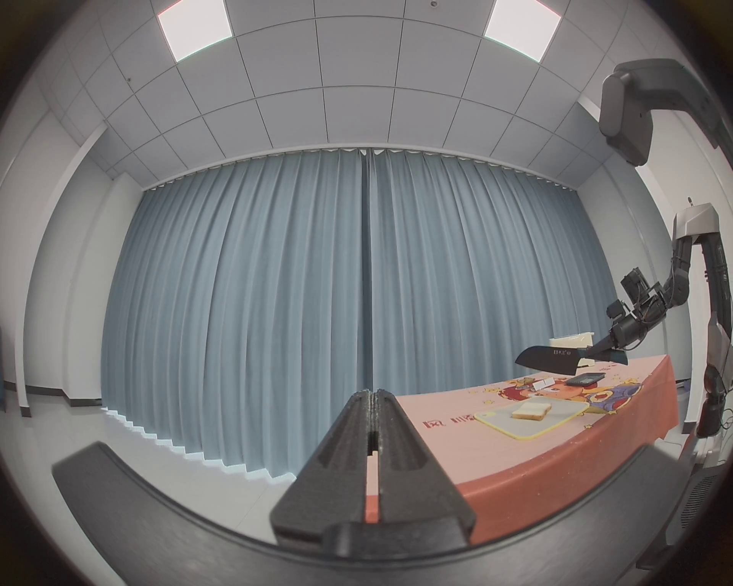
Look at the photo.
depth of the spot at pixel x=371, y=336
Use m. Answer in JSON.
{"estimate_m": 1.26}
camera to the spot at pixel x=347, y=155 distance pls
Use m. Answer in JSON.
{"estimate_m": 1.74}
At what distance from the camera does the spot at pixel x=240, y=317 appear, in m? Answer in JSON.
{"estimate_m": 1.32}
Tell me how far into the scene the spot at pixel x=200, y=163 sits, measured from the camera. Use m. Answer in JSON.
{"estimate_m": 1.66}
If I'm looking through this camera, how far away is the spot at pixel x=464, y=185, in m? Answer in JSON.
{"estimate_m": 1.69}
